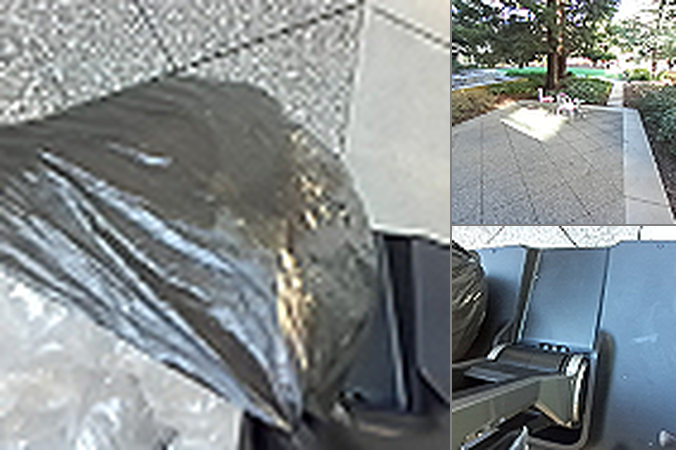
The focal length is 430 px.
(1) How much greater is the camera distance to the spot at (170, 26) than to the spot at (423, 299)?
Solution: 13.1 inches
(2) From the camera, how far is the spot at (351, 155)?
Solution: 40.6 inches
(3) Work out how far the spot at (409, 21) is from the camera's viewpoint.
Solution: 47.9 inches
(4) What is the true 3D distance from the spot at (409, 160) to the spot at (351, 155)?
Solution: 6.6 inches
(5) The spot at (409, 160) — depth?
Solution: 43.1 inches
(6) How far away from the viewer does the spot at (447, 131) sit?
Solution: 45.9 inches
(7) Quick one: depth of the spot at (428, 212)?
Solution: 42.4 inches
